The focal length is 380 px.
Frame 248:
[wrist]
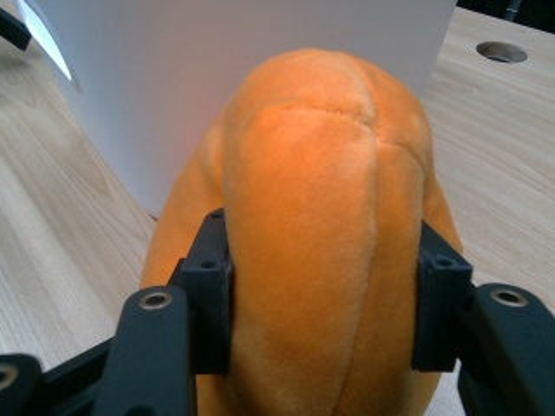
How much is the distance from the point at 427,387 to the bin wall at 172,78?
134 mm.
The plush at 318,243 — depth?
67 mm.
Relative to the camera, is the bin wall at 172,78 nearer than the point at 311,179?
No.
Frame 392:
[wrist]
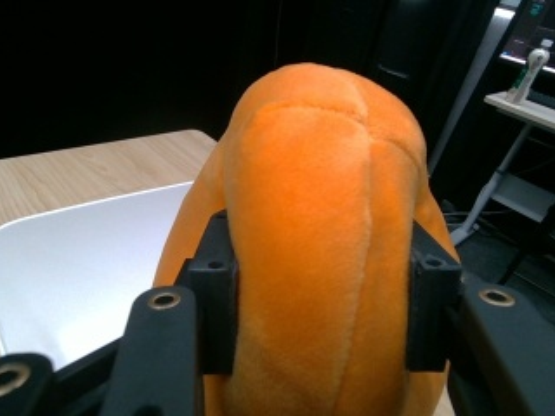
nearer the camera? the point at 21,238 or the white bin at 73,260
The point at 21,238.
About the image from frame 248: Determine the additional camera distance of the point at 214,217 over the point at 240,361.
22 mm.
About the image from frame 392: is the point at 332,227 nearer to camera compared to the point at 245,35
Yes.
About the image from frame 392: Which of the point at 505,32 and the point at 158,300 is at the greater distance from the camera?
The point at 505,32.
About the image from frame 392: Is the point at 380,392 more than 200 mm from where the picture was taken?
No.
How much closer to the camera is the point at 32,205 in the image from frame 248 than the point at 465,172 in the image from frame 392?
1803 mm.
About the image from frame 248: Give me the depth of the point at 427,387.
89 mm.
